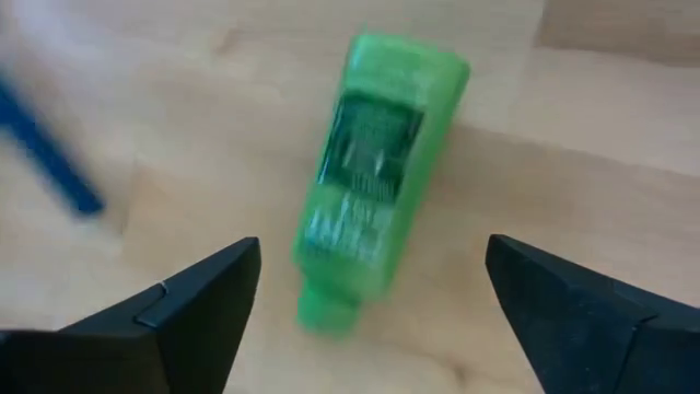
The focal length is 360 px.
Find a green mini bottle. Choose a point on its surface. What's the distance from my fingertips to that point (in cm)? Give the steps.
Where the fingertips would meet: pixel (383, 256), depth ≈ 10.9 cm
Green mini bottle: pixel (405, 78), depth ≈ 10.2 cm
Ahead = object depth − fingertip depth = 10.2 − 10.9 = -0.7 cm
Right of the fingertips ≈ 0.6 cm
Down from the fingertips ≈ -5.2 cm
Total distance = √(ahead² + right² + down²) = √((-0.7)² + 0.6² + (-5.2)²) = 5.3 cm
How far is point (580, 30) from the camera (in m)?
0.114
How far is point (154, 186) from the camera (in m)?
0.152
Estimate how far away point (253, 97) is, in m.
0.138
